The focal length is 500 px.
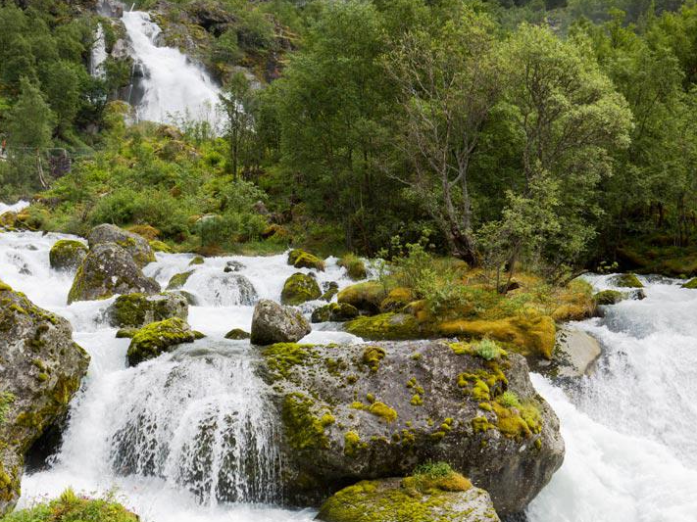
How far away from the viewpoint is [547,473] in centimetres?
814

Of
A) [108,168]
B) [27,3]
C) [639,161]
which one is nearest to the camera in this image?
[639,161]

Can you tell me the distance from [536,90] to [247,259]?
13.9 m

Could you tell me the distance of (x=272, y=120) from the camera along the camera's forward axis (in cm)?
3670

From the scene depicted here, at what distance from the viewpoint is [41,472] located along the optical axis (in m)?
7.73

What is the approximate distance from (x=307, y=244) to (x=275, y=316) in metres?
17.2

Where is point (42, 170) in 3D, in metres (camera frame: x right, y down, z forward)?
(-25.90, -7.62, 41.93)

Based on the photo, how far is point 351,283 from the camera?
19.9m

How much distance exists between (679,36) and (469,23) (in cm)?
2662

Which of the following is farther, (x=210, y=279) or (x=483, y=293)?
(x=210, y=279)

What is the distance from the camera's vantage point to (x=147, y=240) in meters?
24.2

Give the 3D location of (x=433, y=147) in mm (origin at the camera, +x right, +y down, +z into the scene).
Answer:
(3050, -4073, 18075)

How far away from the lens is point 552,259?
71.4 feet

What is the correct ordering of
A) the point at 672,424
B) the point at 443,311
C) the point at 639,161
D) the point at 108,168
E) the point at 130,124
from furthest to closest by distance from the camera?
the point at 130,124, the point at 108,168, the point at 639,161, the point at 443,311, the point at 672,424

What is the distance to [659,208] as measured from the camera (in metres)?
25.4

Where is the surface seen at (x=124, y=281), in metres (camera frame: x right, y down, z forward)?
(-7.36, 0.68, 16.19)

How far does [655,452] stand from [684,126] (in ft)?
62.3

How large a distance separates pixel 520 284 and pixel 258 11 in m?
76.8

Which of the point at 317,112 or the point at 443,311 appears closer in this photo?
the point at 443,311

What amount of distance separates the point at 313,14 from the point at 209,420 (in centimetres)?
8183

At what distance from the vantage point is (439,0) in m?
30.5

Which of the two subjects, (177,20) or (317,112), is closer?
(317,112)

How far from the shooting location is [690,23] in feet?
118
